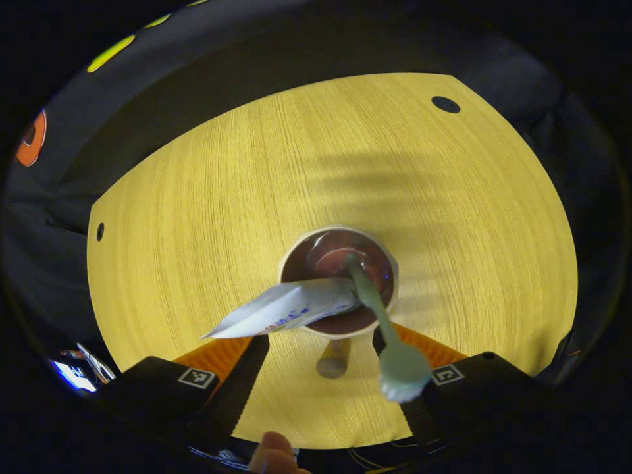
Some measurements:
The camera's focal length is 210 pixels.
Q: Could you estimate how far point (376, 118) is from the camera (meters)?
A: 0.283 m.
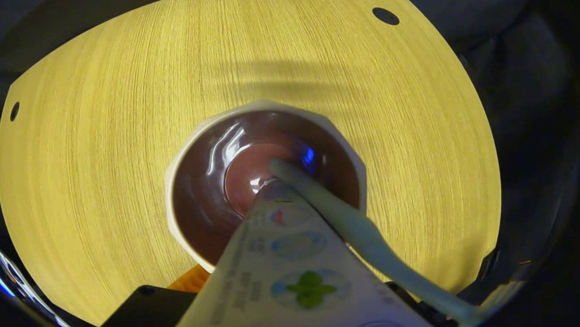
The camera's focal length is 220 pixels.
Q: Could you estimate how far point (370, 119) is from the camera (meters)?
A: 0.299 m.
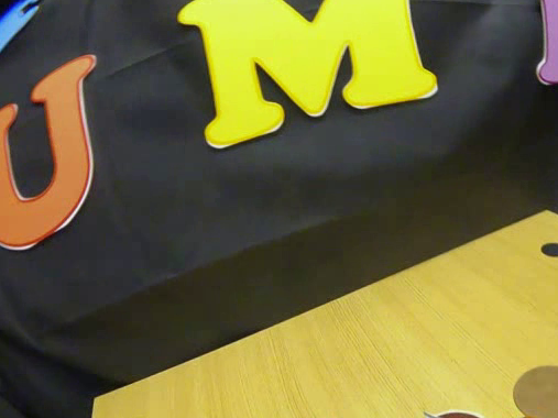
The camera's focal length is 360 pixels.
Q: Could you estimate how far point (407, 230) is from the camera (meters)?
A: 0.554 m.
